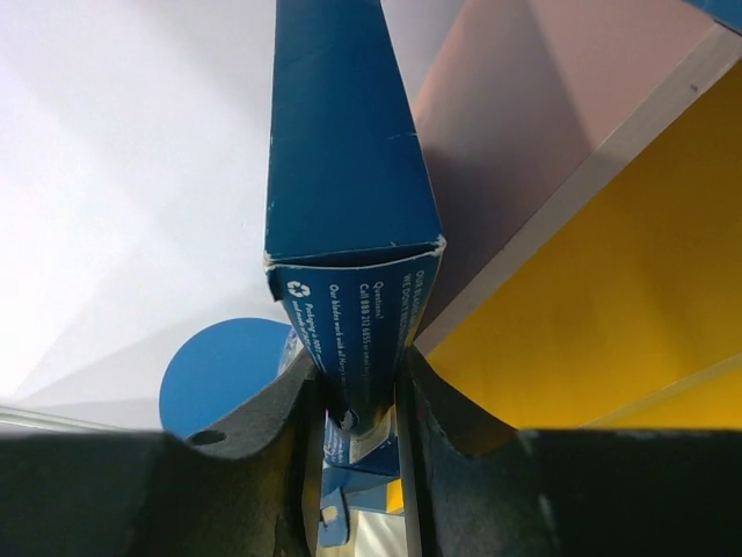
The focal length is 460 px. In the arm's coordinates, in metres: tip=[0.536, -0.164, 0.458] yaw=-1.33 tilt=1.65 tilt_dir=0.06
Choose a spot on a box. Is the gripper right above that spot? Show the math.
Box: at (354, 238)
Going straight down, the gripper lands at: (732, 452)
Gap right in the picture ≈ 0.061 m, after correcting for the viewing angle (in raw pixels, the point is left of the landing spot)
Gap up in the picture ≈ -0.039 m, after correcting for the viewing angle (in raw pixels, the point is above the landing spot)
Picture right, in the arm's axes = (cos(yaw), sin(yaw)) = (cos(-1.33), sin(-1.33)) = (0.238, -0.971)
Picture up, in the arm's axes = (-sin(yaw), cos(yaw)) = (0.971, 0.238)
Move = gap right × picture right + gap up × picture up = 0.061 × (0.238, -0.971) + (-0.039) × (0.971, 0.238) = (-0.023, -0.069) m
New position = tip + move = (0.536, -0.164) + (-0.023, -0.069) = (0.513, -0.233) m
Distance to move = √((-0.023)² + (-0.069)²) = 0.073 m
Lined up (within 0.02 m)? 0.073 ≥ 0.02, so no
